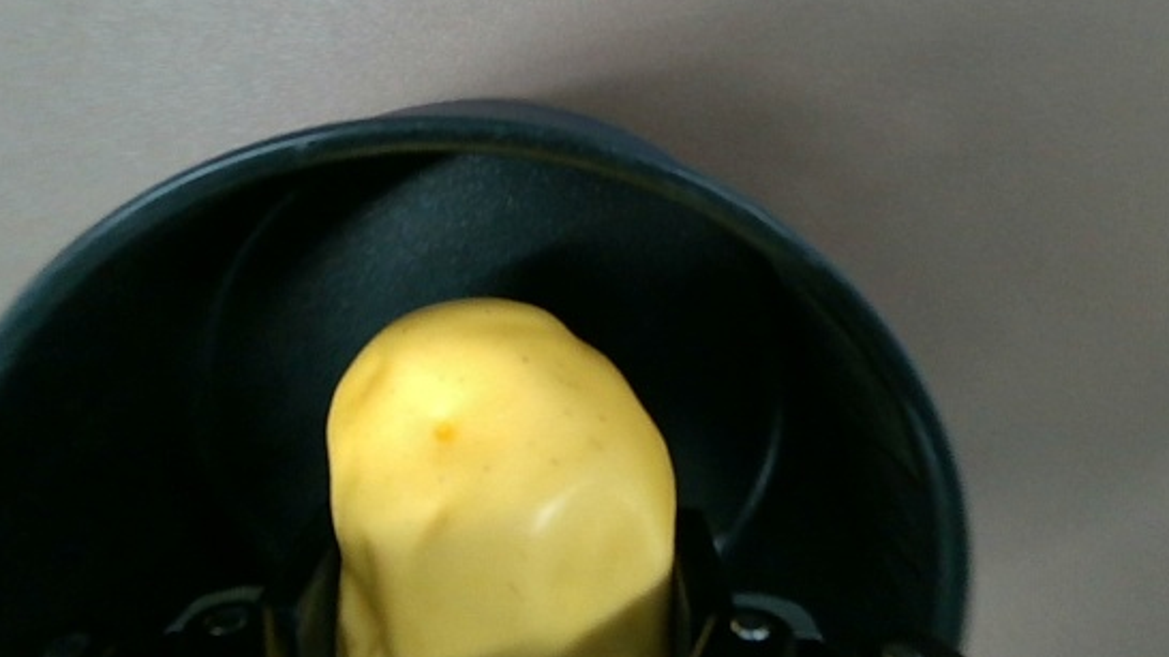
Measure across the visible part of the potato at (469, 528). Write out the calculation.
True size: about 5.3 cm
Edge pixels: (335, 528), (673, 528)
Size in pixels = 673 - 335 = 338 px
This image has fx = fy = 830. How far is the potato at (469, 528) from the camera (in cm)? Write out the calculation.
Depth = focal length * true size / size in pixels = 830 * 5.3 / 338 = 13.0 cm
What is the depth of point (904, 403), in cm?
14.7
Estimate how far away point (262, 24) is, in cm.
19.3
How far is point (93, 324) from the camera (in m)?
0.153
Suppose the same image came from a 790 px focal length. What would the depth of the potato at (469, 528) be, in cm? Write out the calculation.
Depth = focal length * true size / size in pixels = 790 * 5.3 / 338 = 12.4 cm
